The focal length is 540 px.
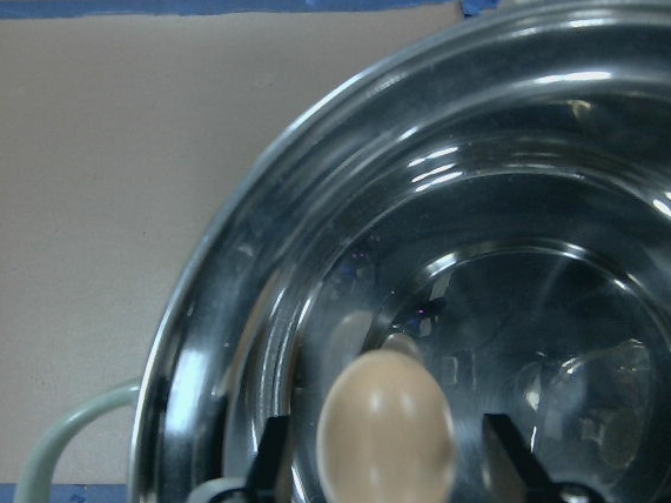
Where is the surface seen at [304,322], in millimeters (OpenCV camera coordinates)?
(-11, 26, 197)

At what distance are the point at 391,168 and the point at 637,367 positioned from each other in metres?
0.14

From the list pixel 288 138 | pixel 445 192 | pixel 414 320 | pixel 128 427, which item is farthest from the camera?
pixel 128 427

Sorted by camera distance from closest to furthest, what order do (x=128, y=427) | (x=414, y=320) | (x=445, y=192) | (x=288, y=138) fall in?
(x=288, y=138) → (x=445, y=192) → (x=414, y=320) → (x=128, y=427)

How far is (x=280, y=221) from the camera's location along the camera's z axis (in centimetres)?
13.9

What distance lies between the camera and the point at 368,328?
0.712 feet

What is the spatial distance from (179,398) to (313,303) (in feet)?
0.24

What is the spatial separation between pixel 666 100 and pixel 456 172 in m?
0.07

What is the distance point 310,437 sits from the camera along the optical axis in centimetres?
20.3

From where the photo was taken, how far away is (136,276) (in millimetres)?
264

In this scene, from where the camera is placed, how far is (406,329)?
221 millimetres

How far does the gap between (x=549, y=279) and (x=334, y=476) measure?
123 millimetres

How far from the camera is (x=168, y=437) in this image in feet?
0.44

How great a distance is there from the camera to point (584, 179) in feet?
0.64

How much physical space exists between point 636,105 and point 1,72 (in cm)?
27.9

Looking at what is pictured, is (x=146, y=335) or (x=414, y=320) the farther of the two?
(x=146, y=335)

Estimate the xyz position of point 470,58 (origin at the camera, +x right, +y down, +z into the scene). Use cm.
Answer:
(3.4, -4.9, 13.6)

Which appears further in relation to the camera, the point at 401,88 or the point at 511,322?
the point at 511,322

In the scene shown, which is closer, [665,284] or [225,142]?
[665,284]

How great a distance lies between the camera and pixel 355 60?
26.2cm

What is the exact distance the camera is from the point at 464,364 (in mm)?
226

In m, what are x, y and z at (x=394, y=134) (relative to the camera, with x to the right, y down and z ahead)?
(0.016, -0.031, 0.144)
